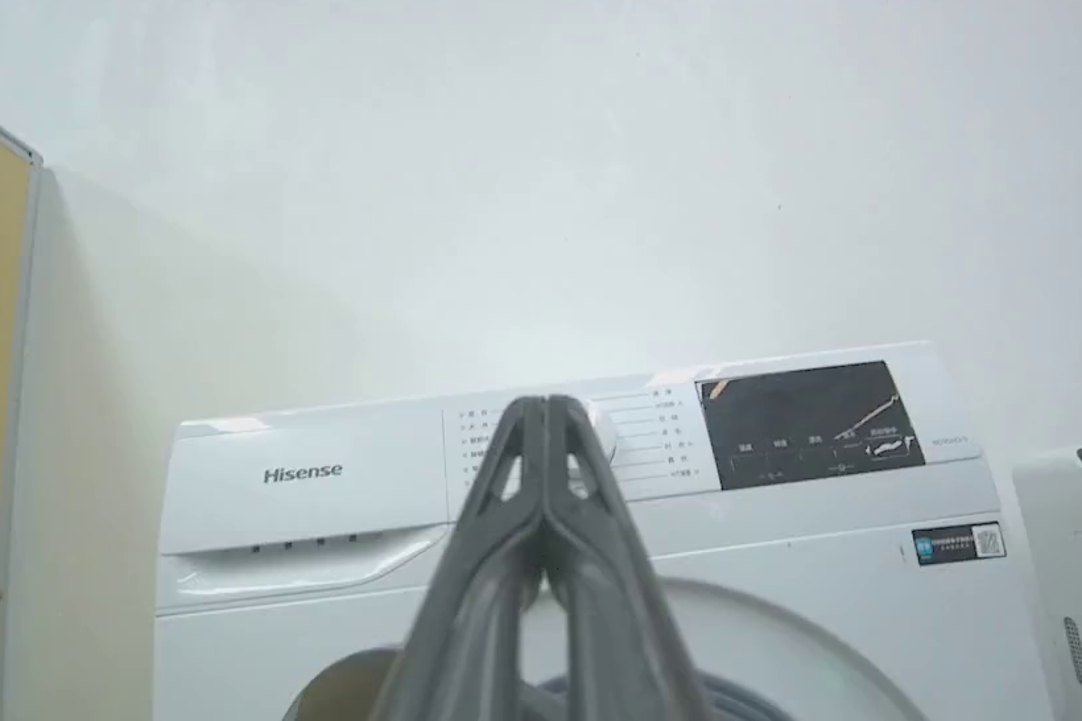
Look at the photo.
- Tell me if the control panel is wider than 0.039 metres.
- yep
- Tell me the actual length of the control panel. A rough figure will do.
- 0.15 metres
